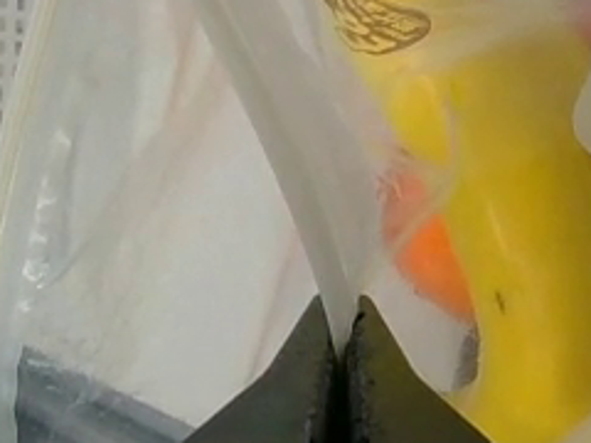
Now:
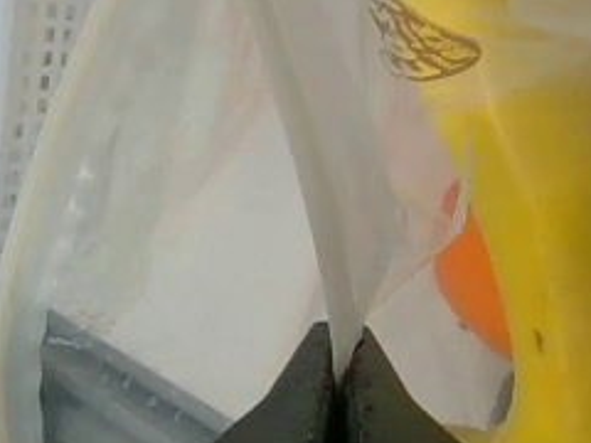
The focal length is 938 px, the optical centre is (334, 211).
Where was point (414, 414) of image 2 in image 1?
on the gripper
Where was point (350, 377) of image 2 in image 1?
on the gripper
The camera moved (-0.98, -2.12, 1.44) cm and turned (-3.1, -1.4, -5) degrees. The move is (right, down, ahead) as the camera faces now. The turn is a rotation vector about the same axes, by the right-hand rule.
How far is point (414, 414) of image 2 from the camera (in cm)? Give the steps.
In image 1: it moves with the camera, so can't triangulate
Estimated depth ≈ 10.1 cm
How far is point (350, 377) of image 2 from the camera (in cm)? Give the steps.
In image 1: it moves with the camera, so can't triangulate
Estimated depth ≈ 11.7 cm
